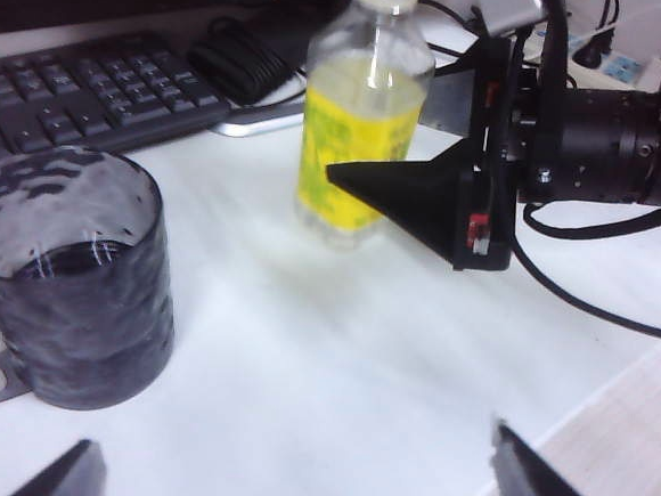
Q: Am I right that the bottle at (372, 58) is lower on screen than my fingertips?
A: no
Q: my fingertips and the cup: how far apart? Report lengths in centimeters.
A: approx 12.3 centimetres
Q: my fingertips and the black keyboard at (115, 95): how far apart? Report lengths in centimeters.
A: approx 35.3 centimetres
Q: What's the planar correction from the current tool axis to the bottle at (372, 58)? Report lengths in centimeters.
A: right: 2.1 centimetres and up: 3.3 centimetres
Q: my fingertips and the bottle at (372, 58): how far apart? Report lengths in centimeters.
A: approx 21.5 centimetres
